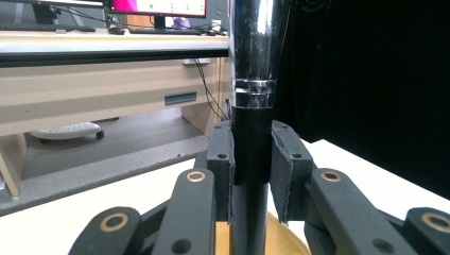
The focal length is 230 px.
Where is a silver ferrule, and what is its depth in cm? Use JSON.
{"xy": [258, 16], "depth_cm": 8.1}
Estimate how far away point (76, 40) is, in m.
0.965
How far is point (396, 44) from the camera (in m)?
0.980
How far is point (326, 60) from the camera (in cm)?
126.9
